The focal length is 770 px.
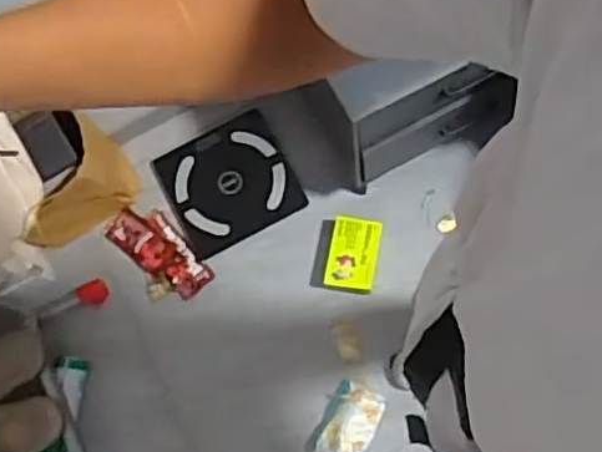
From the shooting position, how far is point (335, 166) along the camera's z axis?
1.724 m

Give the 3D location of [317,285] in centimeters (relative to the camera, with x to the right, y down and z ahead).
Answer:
(3.4, 12.6, 161.1)

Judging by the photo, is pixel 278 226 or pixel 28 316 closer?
pixel 28 316

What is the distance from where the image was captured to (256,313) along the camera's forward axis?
1654 millimetres

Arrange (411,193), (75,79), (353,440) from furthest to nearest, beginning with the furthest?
(411,193)
(353,440)
(75,79)

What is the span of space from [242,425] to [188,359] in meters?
0.177

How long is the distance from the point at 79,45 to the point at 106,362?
1.281 meters

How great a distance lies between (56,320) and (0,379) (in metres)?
0.153

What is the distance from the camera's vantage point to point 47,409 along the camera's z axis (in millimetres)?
1511

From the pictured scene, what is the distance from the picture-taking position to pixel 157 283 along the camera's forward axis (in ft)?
5.536

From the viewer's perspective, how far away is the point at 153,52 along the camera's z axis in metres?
0.421

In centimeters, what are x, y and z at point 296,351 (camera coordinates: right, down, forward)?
(-1.0, 26.6, 162.6)

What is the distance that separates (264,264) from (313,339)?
0.643 ft

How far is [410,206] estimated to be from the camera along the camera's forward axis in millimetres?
1687

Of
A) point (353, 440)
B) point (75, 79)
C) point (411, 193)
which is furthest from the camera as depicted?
point (411, 193)

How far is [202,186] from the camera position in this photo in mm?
1737

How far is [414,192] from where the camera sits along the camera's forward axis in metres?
1.687

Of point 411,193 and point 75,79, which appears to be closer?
point 75,79

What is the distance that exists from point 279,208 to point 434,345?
3.708 ft

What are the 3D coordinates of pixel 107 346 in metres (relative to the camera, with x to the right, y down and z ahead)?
(-0.398, 0.249, 1.604)

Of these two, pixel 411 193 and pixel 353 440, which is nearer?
pixel 353 440

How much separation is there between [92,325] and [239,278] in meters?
0.319

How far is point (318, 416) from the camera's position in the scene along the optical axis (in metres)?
1.571
